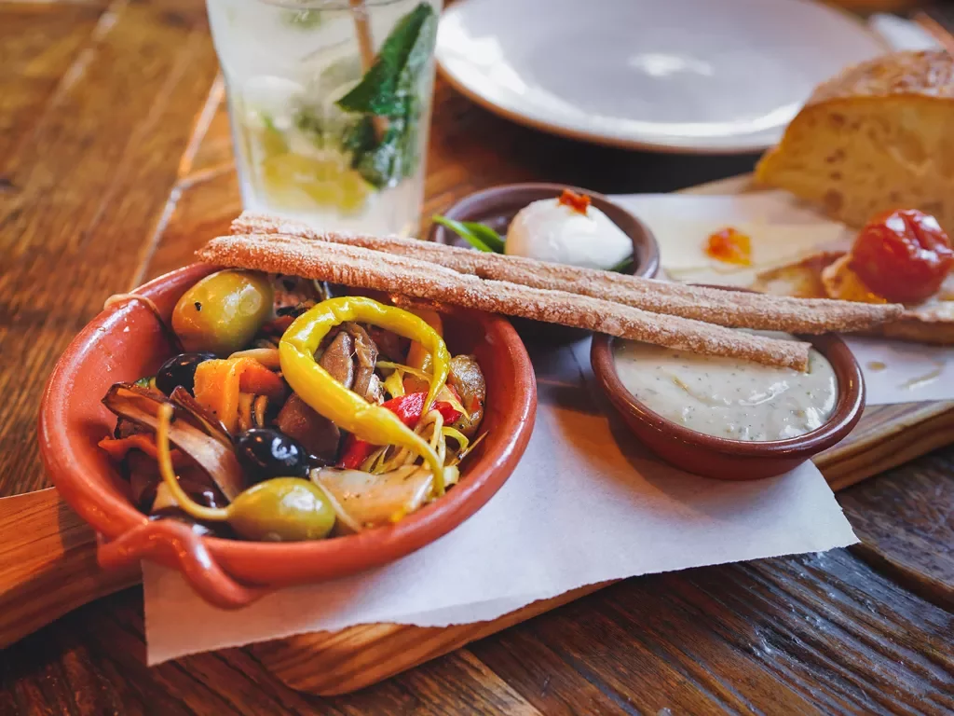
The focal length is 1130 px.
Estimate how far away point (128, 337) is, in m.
0.35
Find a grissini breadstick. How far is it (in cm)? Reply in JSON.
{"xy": [613, 283], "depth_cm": 39.0}
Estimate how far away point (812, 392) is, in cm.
36.8
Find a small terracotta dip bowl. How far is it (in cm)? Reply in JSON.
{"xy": [234, 558], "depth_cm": 28.9}
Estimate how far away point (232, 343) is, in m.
0.35
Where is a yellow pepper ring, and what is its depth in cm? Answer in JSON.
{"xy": [347, 399], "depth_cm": 32.1}
